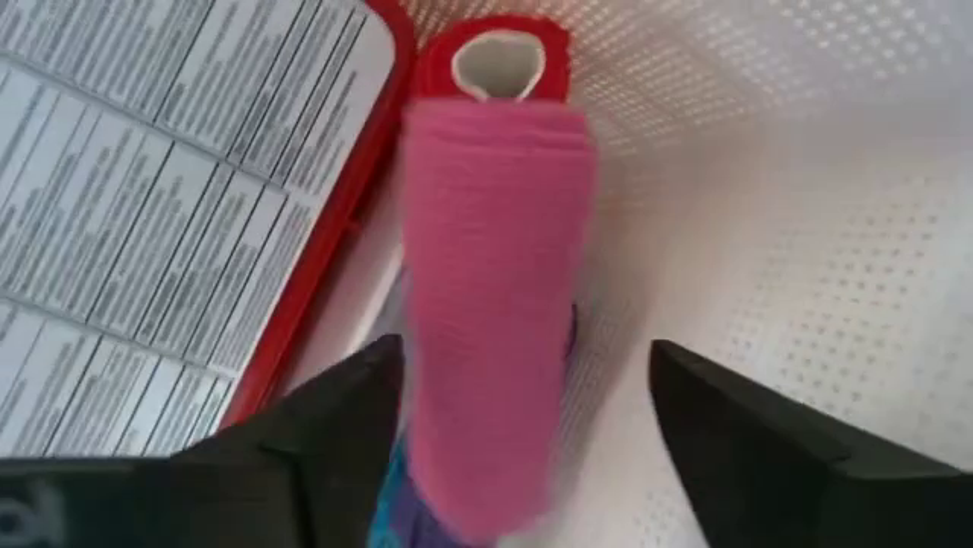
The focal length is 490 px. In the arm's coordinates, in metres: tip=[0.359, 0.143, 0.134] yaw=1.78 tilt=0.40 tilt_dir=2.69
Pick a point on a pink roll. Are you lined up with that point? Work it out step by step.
Pink roll: at (494, 289)
Spot straight below the gripper: (518, 354)
Error right in the picture ≈ -0.007 m
Error up in the picture ≈ 0.016 m
Picture right, in the arm's axes = (cos(yaw), sin(yaw)) = (cos(1.78), sin(1.78)) = (-0.208, 0.978)
Picture up, in the arm's axes = (-sin(yaw), cos(yaw)) = (-0.978, -0.208)
Move = error right × picture right + error up × picture up = -0.007 × (-0.208, 0.978) + 0.016 × (-0.978, -0.208) = (-0.014, -0.010) m
New position = tip + move = (0.359, 0.143) + (-0.014, -0.010) = (0.345, 0.133) m
Distance to move = √((-0.014)² + (-0.010)²) = 0.017 m
Lined up (within 0.02 m)? 0.017 < 0.02, so yes
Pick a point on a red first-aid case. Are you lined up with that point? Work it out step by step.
Red first-aid case: at (167, 198)
Spot straight below the gripper: (518, 354)
Error right in the picture ≈ -0.086 m
Error up in the picture ≈ 0.039 m
Picture right, in the arm's axes = (cos(yaw), sin(yaw)) = (cos(1.78), sin(1.78)) = (-0.208, 0.978)
Picture up, in the arm's axes = (-sin(yaw), cos(yaw)) = (-0.978, -0.208)
Move = error right × picture right + error up × picture up = -0.086 × (-0.208, 0.978) + 0.039 × (-0.978, -0.208) = (-0.020, -0.092) m
New position = tip + move = (0.359, 0.143) + (-0.020, -0.092) = (0.339, 0.051) m
Distance to move = √((-0.020)² + (-0.092)²) = 0.094 m
Lined up (within 0.02 m)? 0.094 ≥ 0.02, so no
